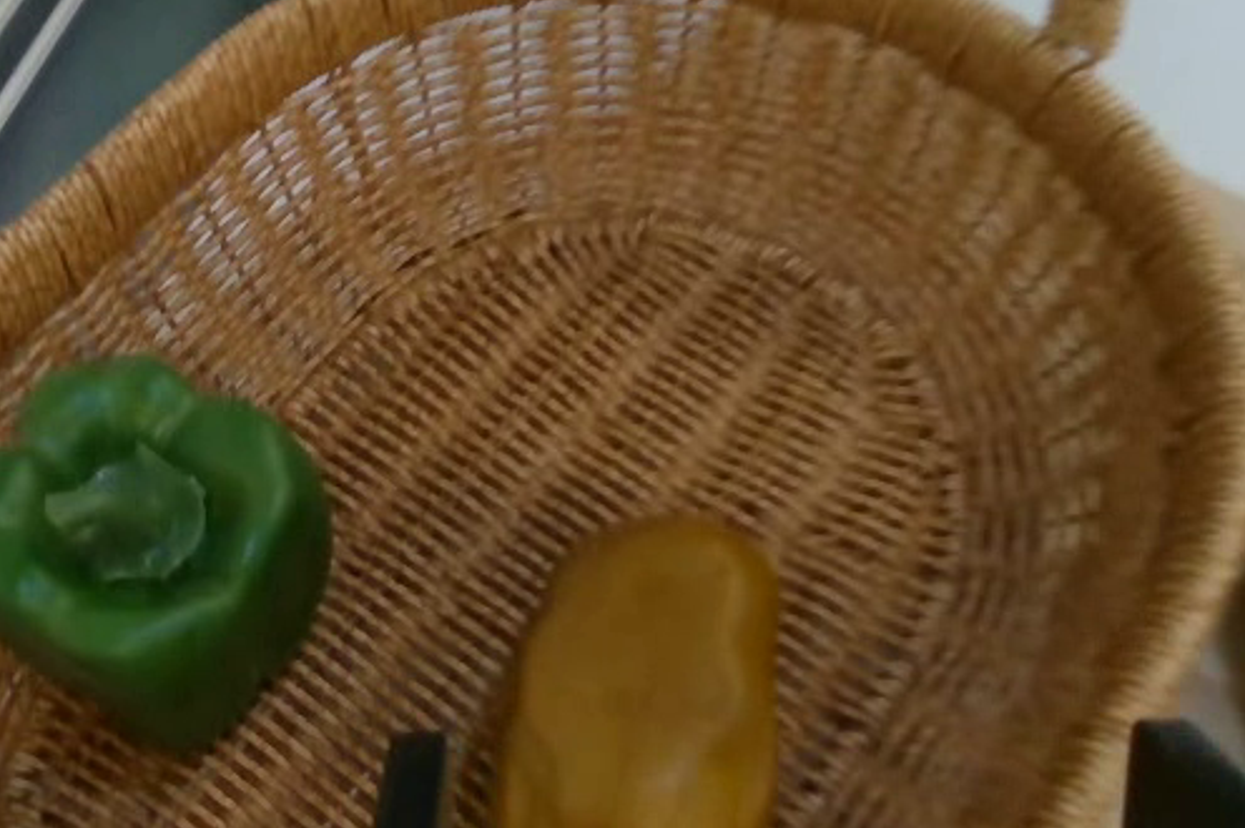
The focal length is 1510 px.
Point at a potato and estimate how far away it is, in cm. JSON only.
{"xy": [646, 728], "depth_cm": 29.6}
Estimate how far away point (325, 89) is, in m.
0.394
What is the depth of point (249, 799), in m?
0.352
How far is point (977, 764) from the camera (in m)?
0.327
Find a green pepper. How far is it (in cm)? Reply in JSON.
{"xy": [144, 540], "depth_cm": 30.9}
